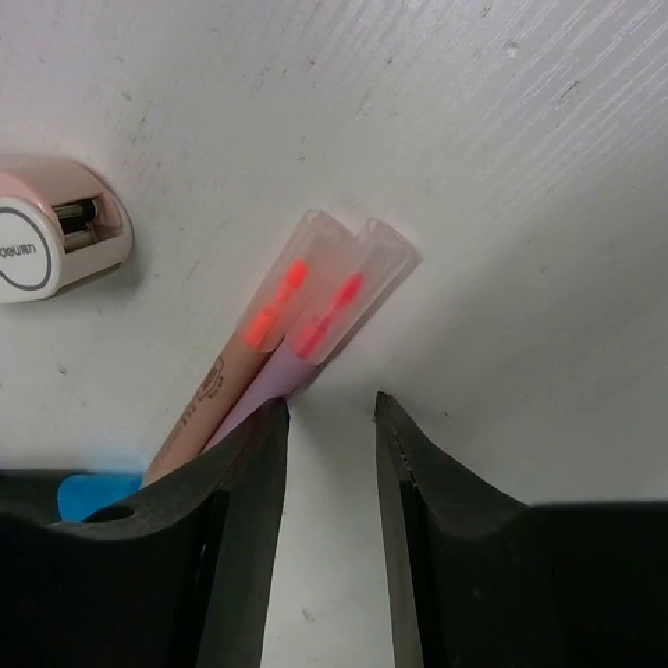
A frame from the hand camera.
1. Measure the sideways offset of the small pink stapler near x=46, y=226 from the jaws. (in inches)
2.6 in to the left, approximately.
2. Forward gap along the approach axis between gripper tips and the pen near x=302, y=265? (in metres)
0.021 m in the pointing direction.
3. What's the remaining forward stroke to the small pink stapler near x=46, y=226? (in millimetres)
That'd be 22 mm.
